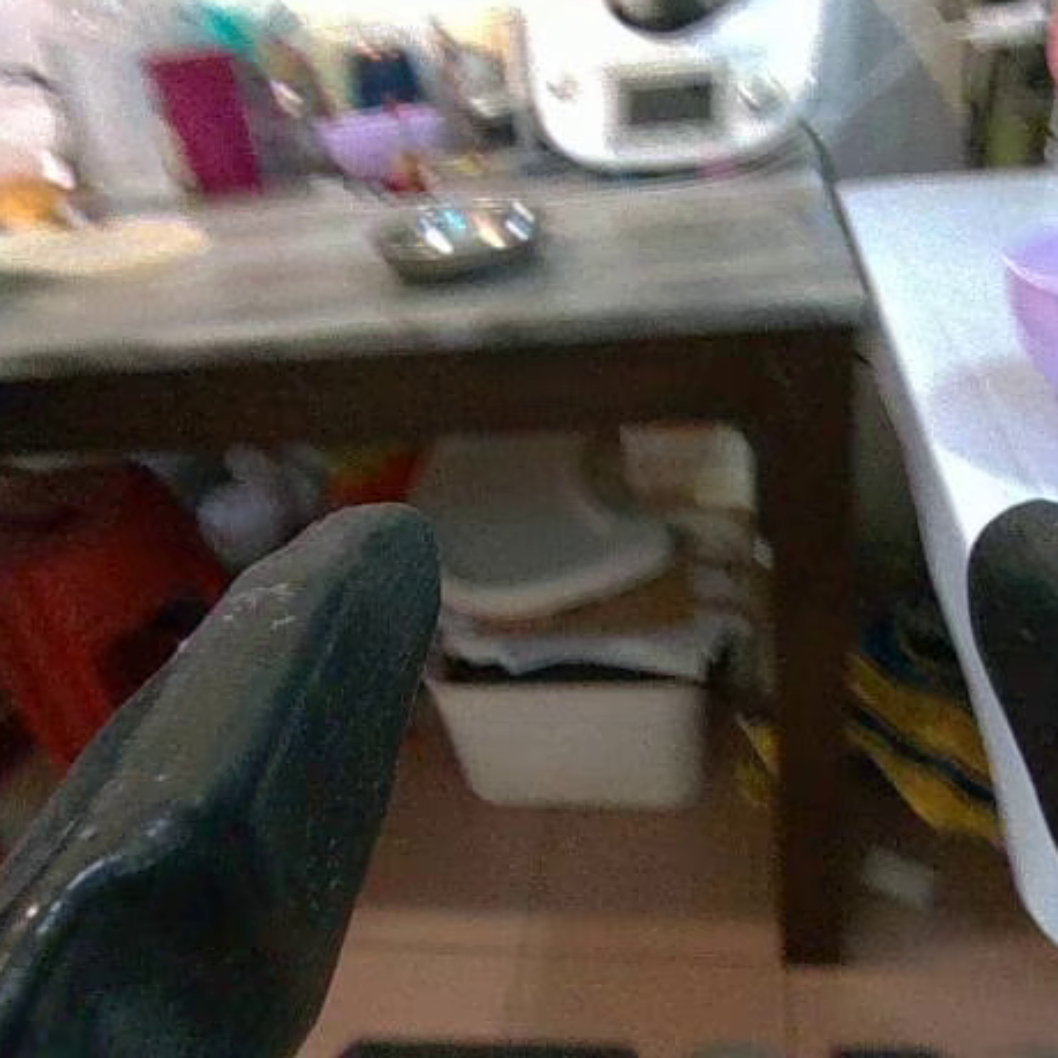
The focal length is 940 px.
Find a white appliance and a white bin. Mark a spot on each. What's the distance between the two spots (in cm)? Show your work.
White appliance: pixel (708, 91), depth ≈ 86.5 cm
White bin: pixel (609, 745), depth ≈ 101.3 cm
Difference in the image plane ≈ 64.8 cm
Depth difference = 101.3 − 86.5 = 14.8 cm
Straight-line distance = √(difference in the image plane² + depth difference²) = √(64.8² + 14.8²) = 66.5 cm
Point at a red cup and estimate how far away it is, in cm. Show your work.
Location: (194, 84)
Opposite edges: (177, 131), (244, 114)
Size in pixels = √((244 − 177)² + (131 − 114)²) = 69 px
Real size ≈ 7.5 cm
Depth = focal length × real size / size in pixels = 940 × 7.5 / 69 = 102.2 cm
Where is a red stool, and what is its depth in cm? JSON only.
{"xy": [51, 586], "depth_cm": 85.9}
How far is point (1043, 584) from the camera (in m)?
0.086
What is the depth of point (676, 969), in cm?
91.1
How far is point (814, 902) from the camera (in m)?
0.875
